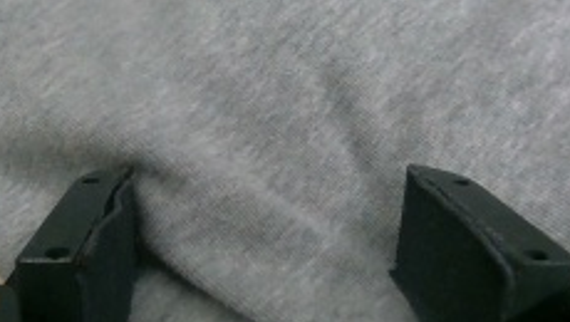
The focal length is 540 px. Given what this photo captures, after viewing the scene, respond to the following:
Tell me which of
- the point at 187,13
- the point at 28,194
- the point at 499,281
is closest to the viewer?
the point at 499,281

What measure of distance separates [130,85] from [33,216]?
31 mm

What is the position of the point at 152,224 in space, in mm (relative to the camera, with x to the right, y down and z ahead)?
(-23, 11, 91)

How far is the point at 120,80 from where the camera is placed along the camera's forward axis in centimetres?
10.1

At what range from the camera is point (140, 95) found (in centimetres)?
10.0

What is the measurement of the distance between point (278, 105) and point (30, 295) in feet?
0.19

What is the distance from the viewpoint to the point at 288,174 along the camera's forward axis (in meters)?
0.10

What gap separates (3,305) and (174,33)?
69mm

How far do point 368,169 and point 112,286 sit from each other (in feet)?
0.17

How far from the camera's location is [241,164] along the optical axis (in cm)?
9.7

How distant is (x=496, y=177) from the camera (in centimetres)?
10.4

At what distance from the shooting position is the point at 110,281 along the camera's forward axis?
0.07 meters

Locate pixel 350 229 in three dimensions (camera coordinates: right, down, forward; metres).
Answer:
(0.011, 0.012, 0.097)

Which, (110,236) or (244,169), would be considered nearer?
(110,236)

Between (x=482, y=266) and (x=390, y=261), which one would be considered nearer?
(x=482, y=266)

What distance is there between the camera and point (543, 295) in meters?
0.07

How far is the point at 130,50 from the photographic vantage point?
10.6 centimetres

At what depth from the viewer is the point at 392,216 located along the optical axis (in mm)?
98

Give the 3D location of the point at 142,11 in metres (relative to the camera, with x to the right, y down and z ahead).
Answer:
(-0.031, -0.032, 0.113)

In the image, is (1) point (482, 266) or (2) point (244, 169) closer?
(1) point (482, 266)

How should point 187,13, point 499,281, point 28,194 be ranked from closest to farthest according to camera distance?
point 499,281 < point 28,194 < point 187,13

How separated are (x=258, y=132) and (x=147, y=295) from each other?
36mm
